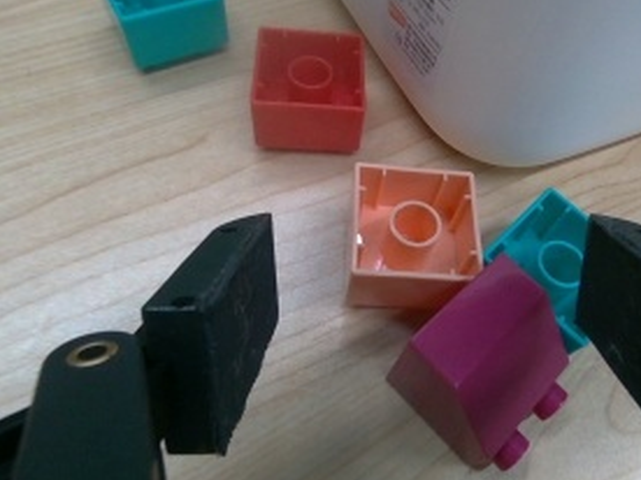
1. If the magenta sloped brick at pixel <481, 355> were stacked directly on top of the red brick at pixel <310, 89>, which way would the magenta sloped brick at pixel <481, 355> have to shift sideways in the image: right or left?
left
2. To separate the teal brick at pixel <551, 263> from the orange brick at pixel <414, 233> by inserting the gripper between them, on which side of the teal brick at pixel <551, 263> does it enter in the image, right or left?
left
3. If the white bin at pixel <630, 38> gets towed away from the middle of the image, which side goes last, left or right?
left
4. If the white bin at pixel <630, 38> swapped spots with whatever lies at the centre of the frame, would the centre item head right or left?
right
